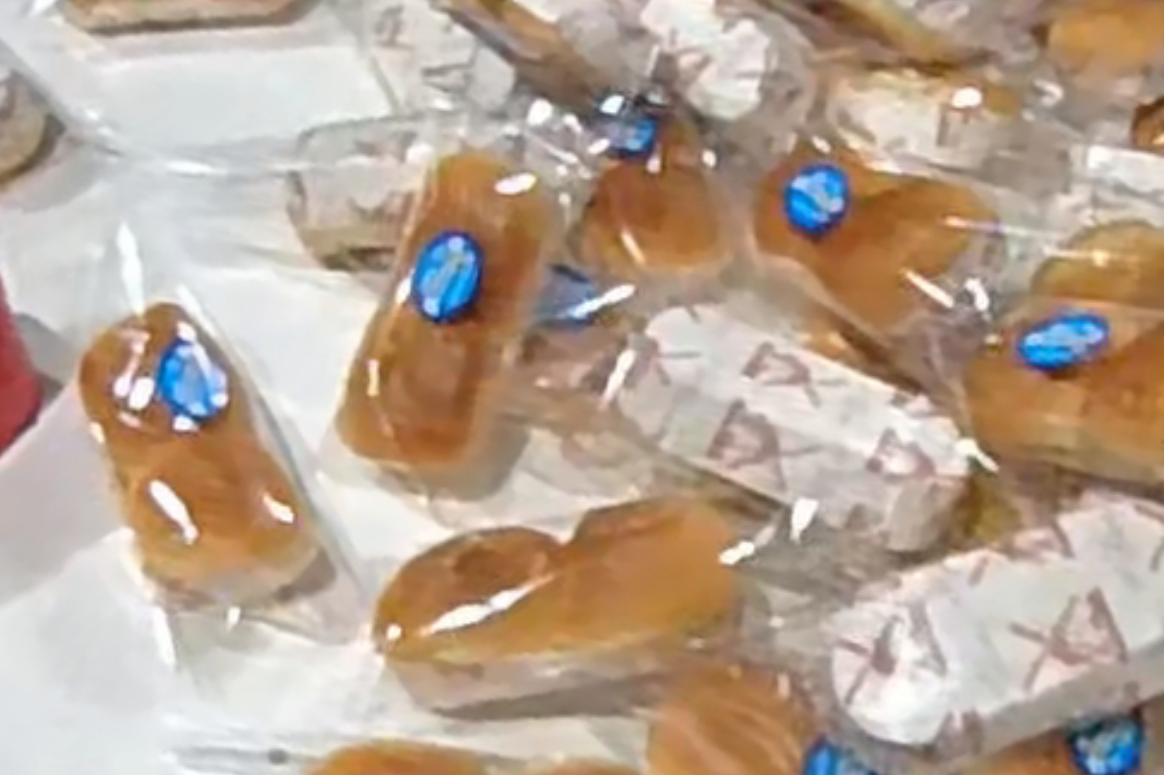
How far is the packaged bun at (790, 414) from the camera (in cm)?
73.8
